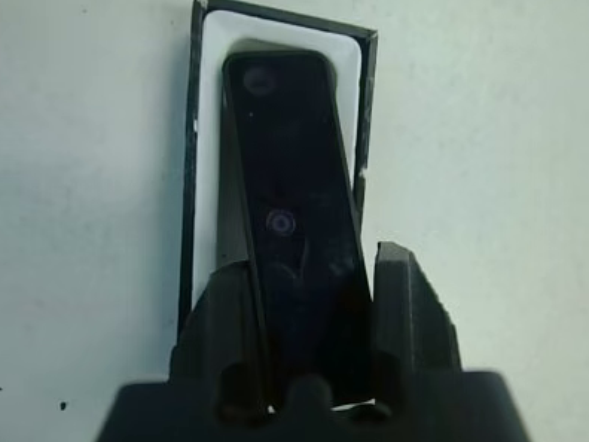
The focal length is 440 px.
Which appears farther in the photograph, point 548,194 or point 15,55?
point 548,194

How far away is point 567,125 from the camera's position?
6.57 inches

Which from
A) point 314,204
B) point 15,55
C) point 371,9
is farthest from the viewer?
point 371,9

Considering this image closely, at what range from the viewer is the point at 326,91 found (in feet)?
0.386

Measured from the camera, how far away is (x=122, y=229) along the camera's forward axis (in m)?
0.135

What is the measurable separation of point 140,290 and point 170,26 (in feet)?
0.256

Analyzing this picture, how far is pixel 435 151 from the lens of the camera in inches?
6.13

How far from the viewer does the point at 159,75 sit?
13.8 cm

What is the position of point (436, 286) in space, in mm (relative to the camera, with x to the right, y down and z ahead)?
(52, 24, 157)

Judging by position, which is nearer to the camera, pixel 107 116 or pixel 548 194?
pixel 107 116

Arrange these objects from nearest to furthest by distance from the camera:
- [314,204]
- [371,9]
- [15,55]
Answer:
[314,204] < [15,55] < [371,9]

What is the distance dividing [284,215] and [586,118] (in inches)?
5.32

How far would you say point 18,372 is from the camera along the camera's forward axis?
0.426 feet

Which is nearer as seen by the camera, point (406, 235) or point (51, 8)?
point (51, 8)

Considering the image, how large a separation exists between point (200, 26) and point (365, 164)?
0.183 feet

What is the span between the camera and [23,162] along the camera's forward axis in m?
0.130

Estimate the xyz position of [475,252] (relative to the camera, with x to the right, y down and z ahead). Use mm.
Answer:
(67, 11, 160)

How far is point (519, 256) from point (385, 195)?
60mm

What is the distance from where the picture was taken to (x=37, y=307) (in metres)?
0.131

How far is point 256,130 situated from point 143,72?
1.81 inches

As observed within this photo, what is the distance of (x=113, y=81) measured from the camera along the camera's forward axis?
0.443ft

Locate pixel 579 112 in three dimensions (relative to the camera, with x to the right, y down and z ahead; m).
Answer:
(0.108, -0.041, 0.168)
